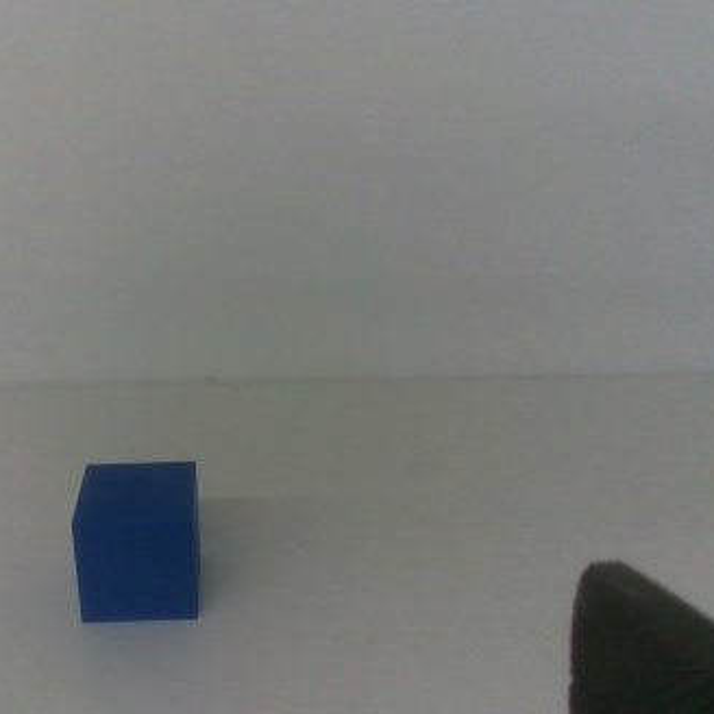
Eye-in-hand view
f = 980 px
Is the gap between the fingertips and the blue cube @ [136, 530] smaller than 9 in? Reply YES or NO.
NO.
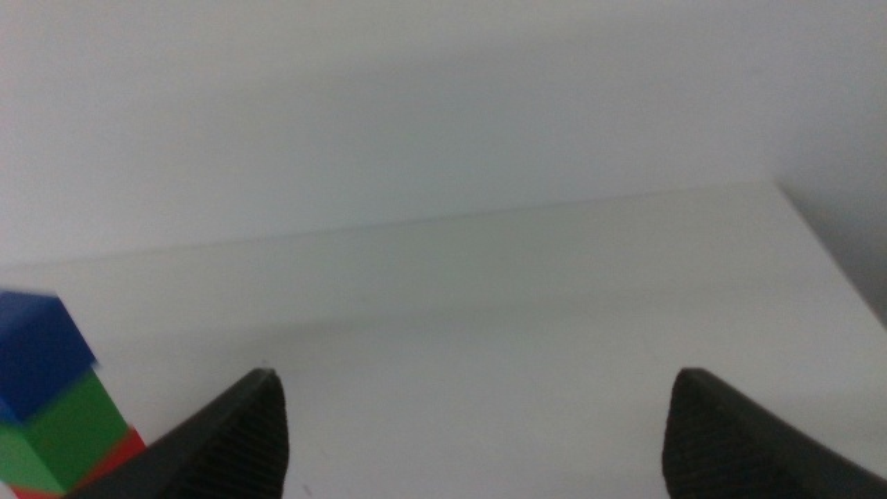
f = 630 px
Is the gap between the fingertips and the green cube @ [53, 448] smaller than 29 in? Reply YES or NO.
YES.
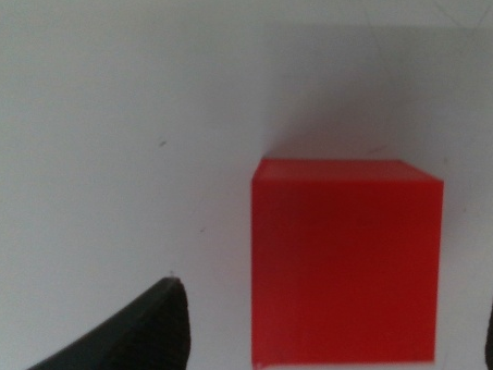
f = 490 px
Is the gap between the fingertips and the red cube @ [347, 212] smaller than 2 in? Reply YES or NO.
YES.
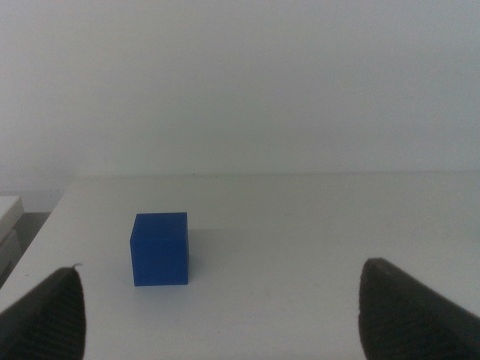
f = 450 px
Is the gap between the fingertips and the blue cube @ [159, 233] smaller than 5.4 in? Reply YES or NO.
NO.
